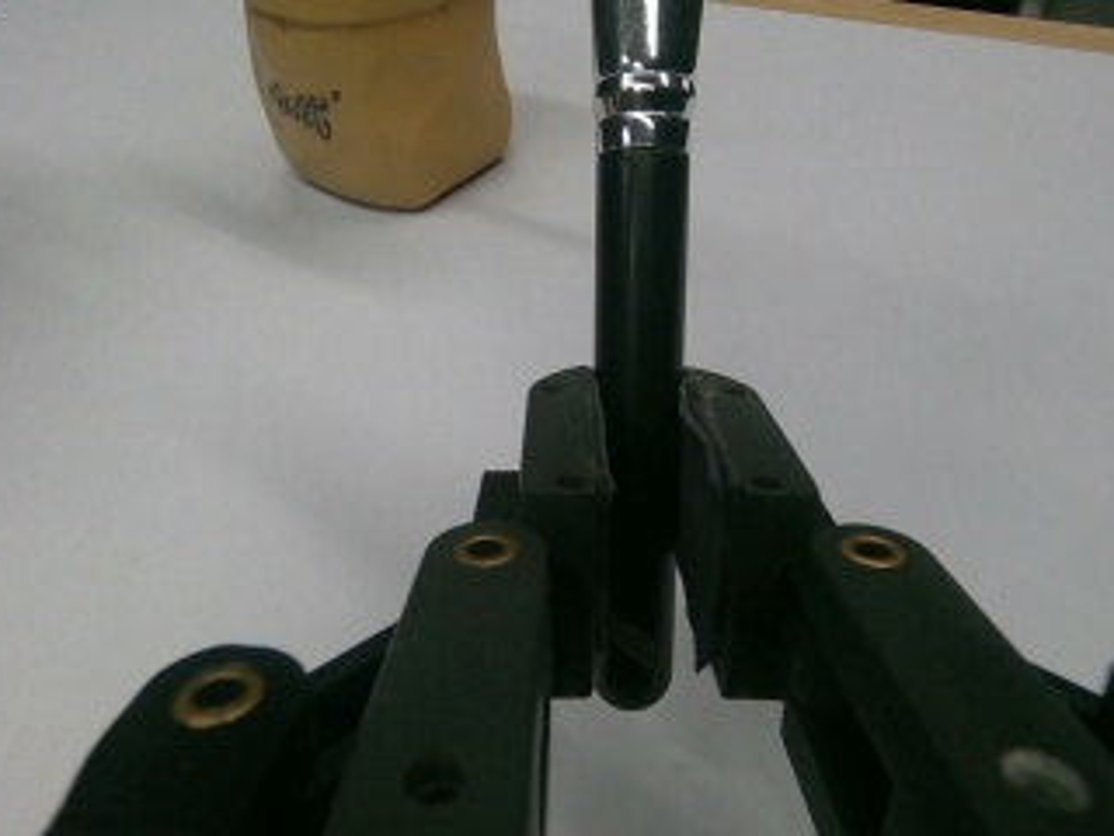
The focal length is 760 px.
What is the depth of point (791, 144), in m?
0.263
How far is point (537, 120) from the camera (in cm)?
28.9
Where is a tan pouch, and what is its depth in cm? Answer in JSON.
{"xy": [381, 81], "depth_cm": 21.5}
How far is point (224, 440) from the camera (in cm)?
18.0
